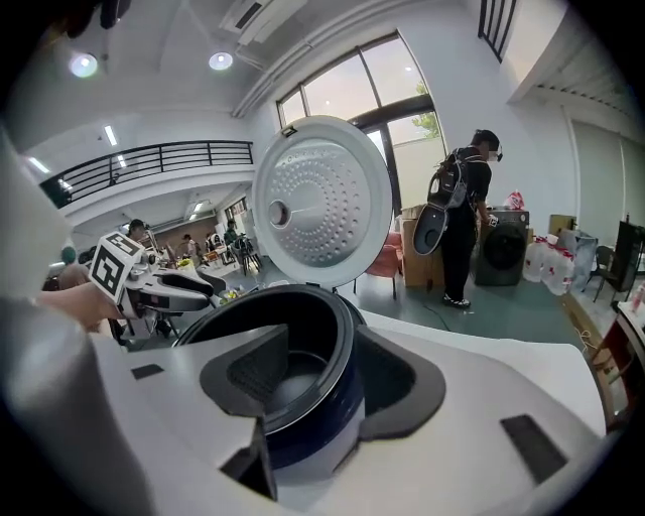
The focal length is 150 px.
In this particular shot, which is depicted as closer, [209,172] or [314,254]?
[314,254]

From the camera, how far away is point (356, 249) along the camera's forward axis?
0.206 meters

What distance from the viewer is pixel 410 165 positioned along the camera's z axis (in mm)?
2254

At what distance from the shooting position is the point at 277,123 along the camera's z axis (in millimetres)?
3358

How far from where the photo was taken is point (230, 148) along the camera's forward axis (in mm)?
3529

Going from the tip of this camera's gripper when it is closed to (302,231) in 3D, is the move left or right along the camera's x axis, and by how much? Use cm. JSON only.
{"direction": "left", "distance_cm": 2.7}

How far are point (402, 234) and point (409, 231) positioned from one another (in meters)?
0.135

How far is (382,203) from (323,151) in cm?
11.5

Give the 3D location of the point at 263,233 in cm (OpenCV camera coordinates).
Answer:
(-12.3, -4.0, 30.5)

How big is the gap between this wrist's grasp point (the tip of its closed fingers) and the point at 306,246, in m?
0.167

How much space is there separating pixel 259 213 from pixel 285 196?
0.264 feet

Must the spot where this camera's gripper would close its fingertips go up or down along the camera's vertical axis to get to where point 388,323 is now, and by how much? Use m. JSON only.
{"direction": "down", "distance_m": 0.160}

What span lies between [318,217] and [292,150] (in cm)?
12.0

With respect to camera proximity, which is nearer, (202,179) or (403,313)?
(403,313)

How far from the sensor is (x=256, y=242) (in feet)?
15.417

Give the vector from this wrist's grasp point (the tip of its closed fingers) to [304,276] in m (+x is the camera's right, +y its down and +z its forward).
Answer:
(-0.025, -0.010, 0.161)

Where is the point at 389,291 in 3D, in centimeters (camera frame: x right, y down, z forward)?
(80.6, 47.4, 172.0)

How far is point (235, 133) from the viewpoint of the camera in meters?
3.548

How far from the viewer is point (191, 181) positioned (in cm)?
275.5

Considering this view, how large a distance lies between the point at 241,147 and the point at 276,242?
5.281 metres

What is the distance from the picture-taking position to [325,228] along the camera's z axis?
0.230 metres

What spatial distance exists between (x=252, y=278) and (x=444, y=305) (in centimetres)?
327.5

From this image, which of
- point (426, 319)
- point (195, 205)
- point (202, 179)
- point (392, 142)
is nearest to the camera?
point (426, 319)

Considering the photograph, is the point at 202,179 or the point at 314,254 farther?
the point at 202,179

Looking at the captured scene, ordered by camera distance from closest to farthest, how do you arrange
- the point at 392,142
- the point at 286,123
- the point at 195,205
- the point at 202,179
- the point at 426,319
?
the point at 426,319 < the point at 392,142 < the point at 202,179 < the point at 286,123 < the point at 195,205

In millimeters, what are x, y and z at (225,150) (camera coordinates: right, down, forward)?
(-2773, -2903, 3427)

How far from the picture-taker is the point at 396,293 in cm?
164.6
